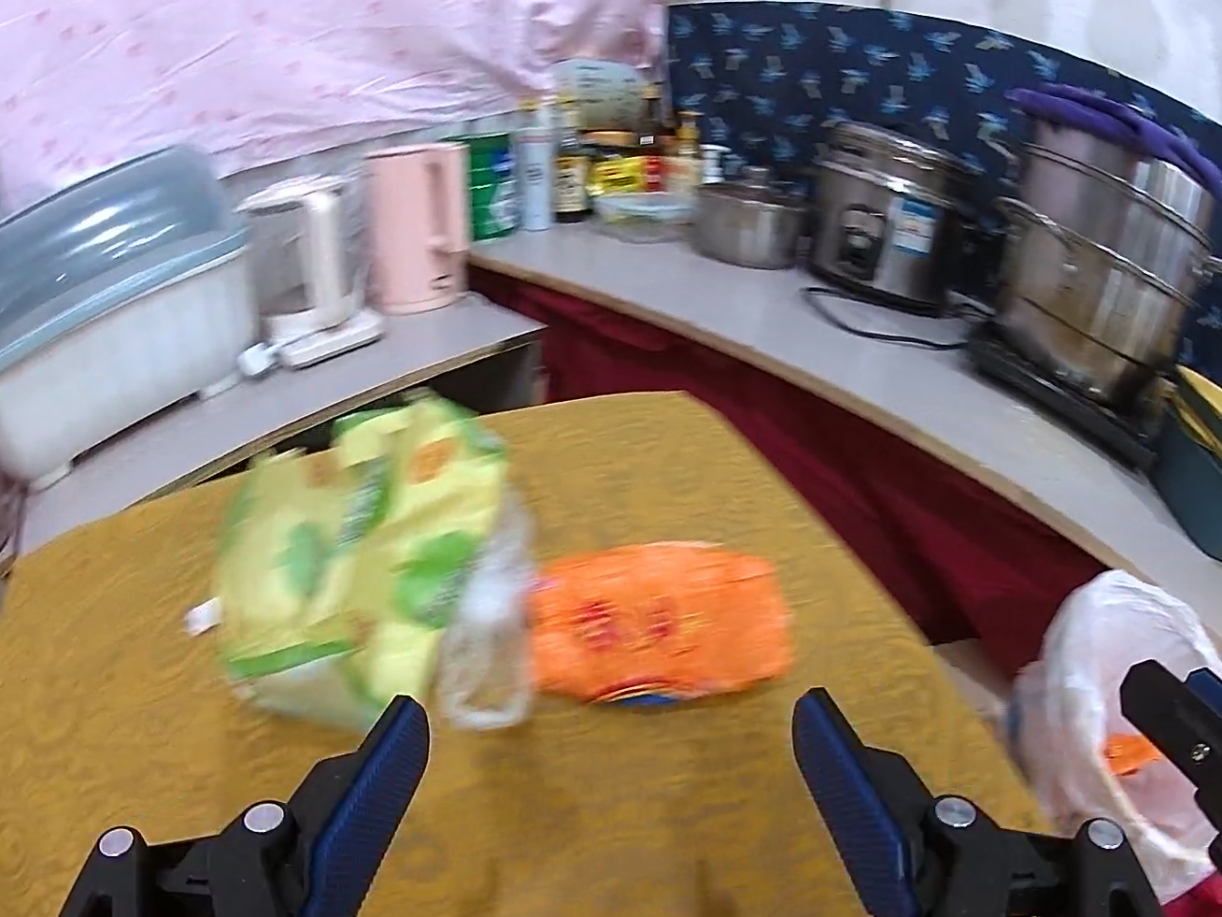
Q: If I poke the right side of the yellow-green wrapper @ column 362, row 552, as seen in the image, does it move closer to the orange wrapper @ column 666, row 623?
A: No.
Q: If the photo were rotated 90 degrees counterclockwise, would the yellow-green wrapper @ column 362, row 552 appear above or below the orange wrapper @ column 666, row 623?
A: Below.
